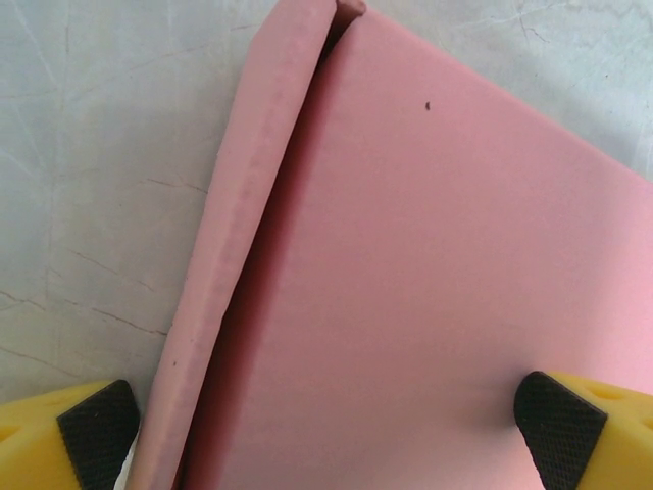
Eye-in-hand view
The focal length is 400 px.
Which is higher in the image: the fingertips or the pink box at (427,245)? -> the pink box at (427,245)
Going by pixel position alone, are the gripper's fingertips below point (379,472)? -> no
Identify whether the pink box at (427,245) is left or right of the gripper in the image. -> right
